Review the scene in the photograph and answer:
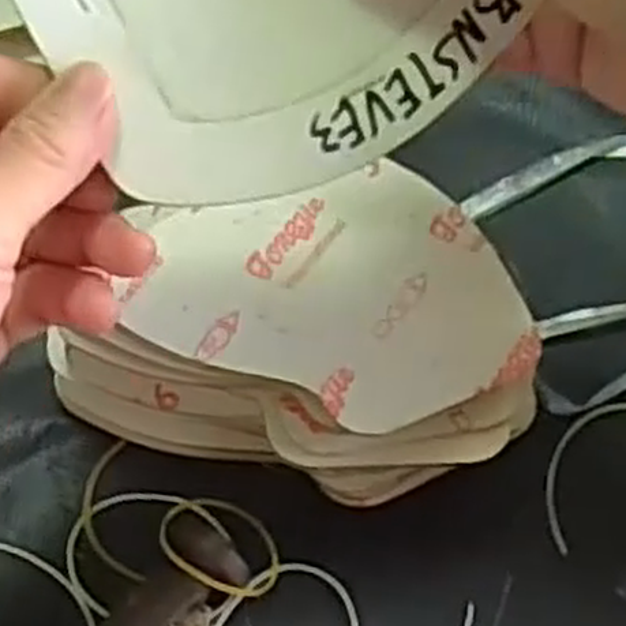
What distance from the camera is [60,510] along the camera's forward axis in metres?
0.394

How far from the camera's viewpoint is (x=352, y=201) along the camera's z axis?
15.38 inches

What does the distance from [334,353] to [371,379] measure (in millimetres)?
15

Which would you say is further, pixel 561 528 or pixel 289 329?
pixel 561 528

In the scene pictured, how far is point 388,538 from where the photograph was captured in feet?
1.302

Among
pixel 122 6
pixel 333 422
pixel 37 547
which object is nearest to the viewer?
pixel 122 6

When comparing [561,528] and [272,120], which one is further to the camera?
[561,528]

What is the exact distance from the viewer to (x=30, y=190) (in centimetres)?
23.2

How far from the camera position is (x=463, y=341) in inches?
14.38

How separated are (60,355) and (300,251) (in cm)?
9.6

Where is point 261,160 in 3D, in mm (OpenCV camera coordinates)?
(-13, -37, 267)

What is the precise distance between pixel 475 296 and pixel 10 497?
0.599ft

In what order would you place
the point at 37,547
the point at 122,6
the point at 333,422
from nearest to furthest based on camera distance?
the point at 122,6
the point at 333,422
the point at 37,547

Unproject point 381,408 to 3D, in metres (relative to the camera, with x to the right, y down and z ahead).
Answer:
(0.021, 0.031, 0.350)

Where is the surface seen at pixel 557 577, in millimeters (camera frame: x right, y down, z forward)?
(85, 93, 393)

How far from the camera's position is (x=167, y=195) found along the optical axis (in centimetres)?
26.3

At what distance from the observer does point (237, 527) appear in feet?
1.279

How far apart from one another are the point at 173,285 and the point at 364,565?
12.2 cm

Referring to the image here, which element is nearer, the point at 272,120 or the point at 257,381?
the point at 272,120

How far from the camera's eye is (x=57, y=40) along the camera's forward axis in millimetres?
254

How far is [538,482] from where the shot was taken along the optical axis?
411 millimetres

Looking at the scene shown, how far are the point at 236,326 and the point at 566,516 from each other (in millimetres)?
142
